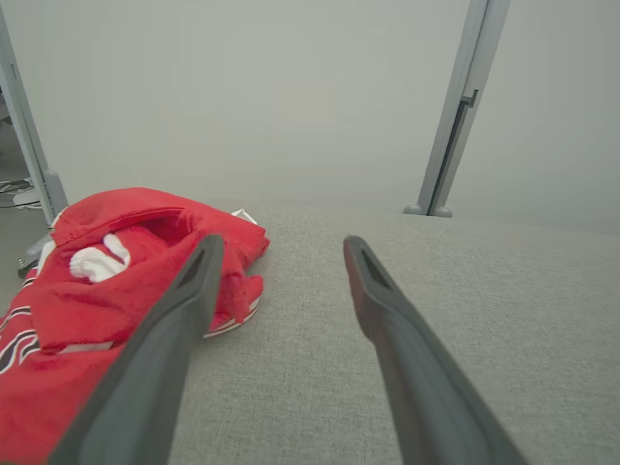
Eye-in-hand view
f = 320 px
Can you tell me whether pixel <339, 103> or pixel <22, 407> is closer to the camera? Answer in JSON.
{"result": "pixel <22, 407>"}
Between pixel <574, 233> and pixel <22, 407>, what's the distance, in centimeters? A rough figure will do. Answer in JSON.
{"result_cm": 59}
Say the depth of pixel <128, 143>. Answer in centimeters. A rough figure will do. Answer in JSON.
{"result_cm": 75}
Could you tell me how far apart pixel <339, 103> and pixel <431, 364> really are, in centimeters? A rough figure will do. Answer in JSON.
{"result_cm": 67}
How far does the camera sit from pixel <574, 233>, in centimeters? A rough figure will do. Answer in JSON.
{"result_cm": 44}
